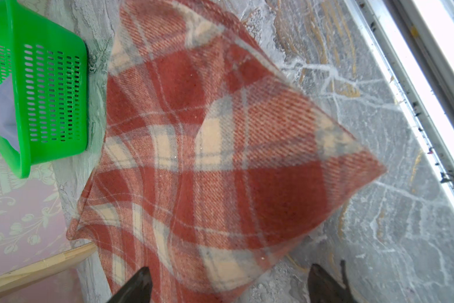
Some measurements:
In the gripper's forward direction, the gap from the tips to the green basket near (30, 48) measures 10 inches.
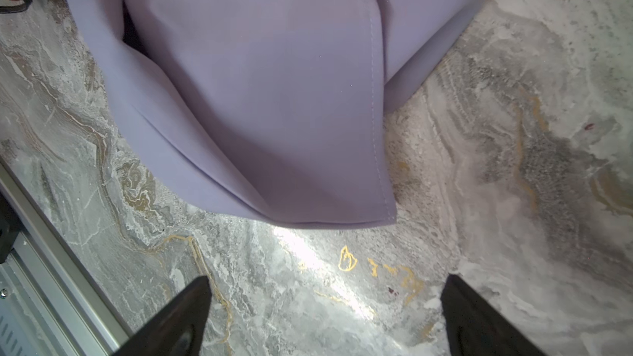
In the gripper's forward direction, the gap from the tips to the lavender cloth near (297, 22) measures 4 inches.
